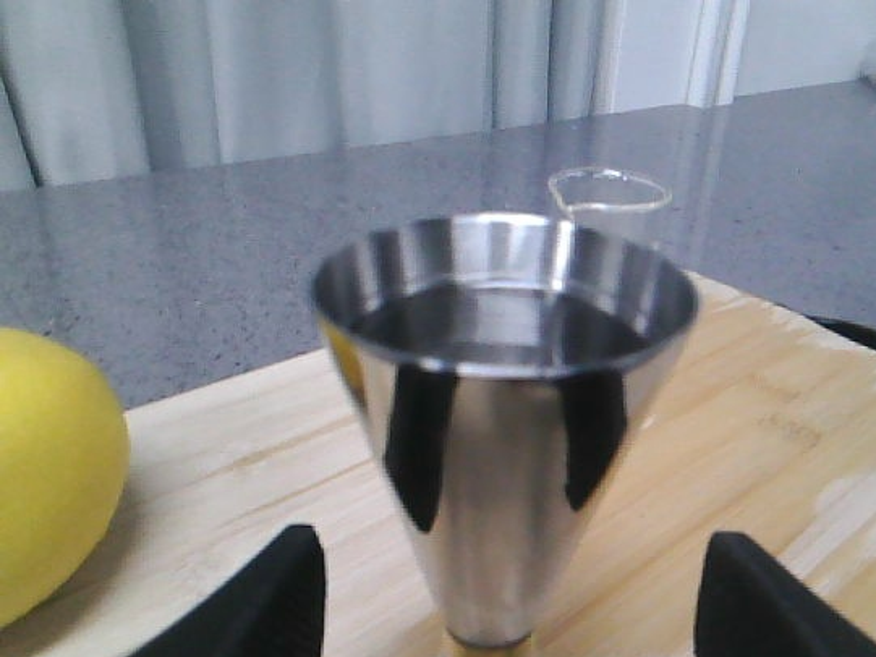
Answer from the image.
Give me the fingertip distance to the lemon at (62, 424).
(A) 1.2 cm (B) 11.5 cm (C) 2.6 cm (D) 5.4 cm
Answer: (B)
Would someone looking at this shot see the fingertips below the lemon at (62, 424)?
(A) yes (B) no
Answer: (A)
